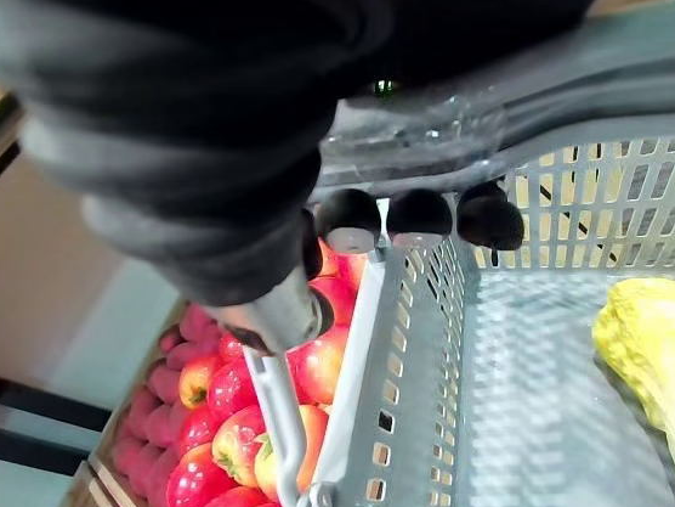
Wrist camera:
- Has the basket at 599,198 got more than 7 inches of space between it and the camera?
- yes
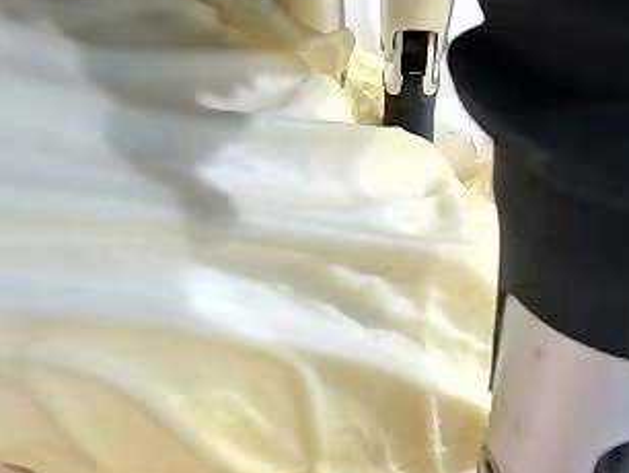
- Has pixel 79,204 got more than 9 inches of space between it and the camera?
- no
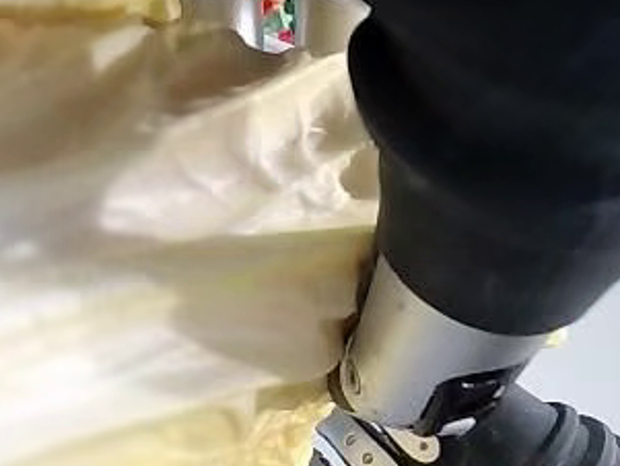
- Has pixel 439,40 got more than 4 inches of space between it and the camera?
- no
